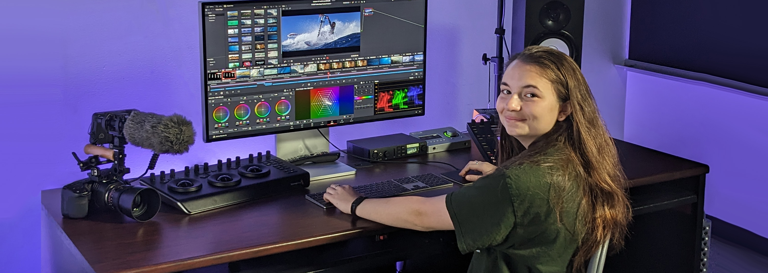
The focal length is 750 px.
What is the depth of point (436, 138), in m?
2.506
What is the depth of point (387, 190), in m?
2.016
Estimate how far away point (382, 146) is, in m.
2.371
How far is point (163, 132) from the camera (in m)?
1.724
